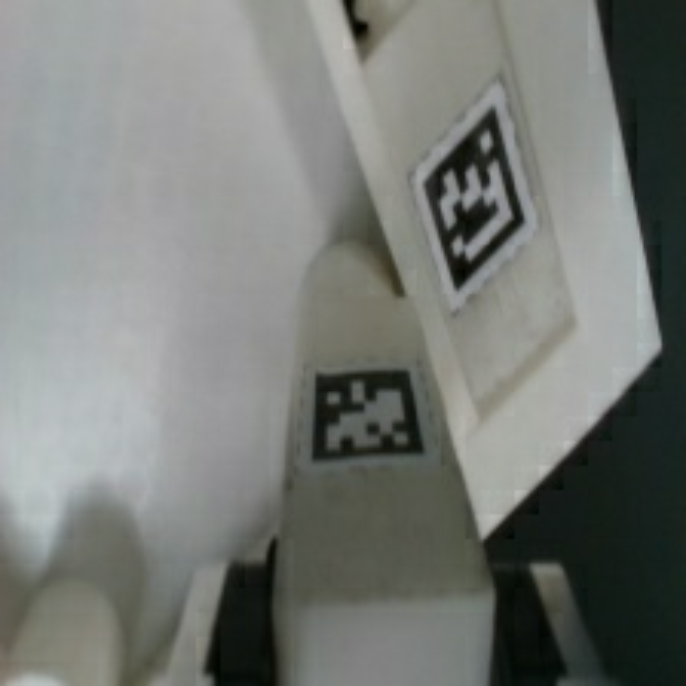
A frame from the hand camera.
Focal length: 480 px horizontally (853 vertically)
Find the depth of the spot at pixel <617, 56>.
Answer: 0.147 m
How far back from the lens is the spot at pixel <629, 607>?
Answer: 0.198 m
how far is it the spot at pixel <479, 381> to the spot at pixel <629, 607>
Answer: 0.115 m
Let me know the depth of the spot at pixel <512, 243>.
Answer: 0.127 m
